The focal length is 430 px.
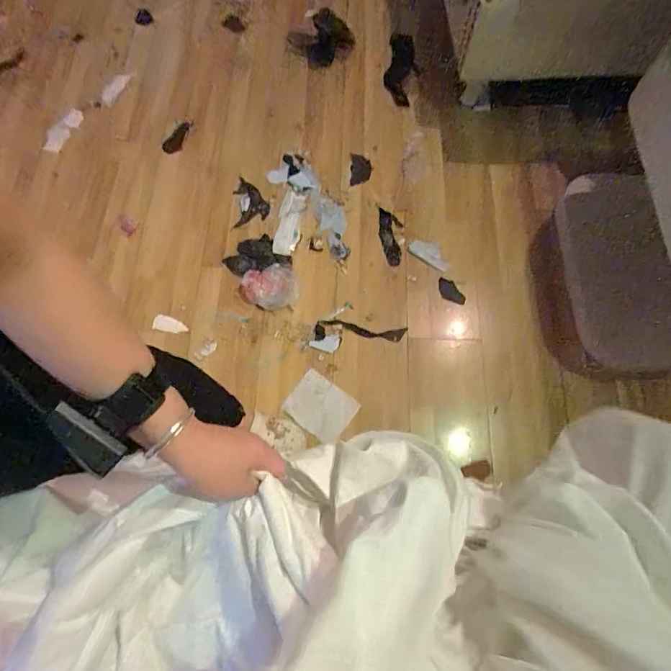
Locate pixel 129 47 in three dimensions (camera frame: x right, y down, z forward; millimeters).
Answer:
(-623, -868, 1305)

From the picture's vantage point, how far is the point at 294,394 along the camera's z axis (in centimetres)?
117.1

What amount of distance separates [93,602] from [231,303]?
2.999 ft

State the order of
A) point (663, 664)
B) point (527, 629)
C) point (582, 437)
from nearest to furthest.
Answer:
point (663, 664) < point (527, 629) < point (582, 437)

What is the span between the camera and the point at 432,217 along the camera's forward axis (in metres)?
1.46

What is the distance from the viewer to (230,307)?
1.23m

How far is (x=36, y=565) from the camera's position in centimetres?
44.4

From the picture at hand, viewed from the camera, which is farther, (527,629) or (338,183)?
(338,183)

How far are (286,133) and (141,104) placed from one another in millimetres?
453

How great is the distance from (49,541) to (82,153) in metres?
1.26

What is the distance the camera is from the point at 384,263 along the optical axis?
1306 mm

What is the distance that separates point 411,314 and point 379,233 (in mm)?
277

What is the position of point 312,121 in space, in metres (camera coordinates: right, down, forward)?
(-0.069, -0.635, 1.282)

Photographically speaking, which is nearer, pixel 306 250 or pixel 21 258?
pixel 21 258

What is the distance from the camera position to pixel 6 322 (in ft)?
1.12

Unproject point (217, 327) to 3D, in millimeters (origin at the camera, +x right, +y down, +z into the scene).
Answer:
(-333, -21, 1222)

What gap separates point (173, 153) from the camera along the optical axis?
1.34 metres

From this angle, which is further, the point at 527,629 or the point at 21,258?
the point at 527,629

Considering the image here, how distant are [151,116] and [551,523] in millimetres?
1459

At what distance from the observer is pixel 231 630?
443 millimetres

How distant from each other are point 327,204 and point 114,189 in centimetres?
66.1

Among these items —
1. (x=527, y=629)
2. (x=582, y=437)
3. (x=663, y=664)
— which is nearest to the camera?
(x=663, y=664)

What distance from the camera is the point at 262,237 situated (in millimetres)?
1282
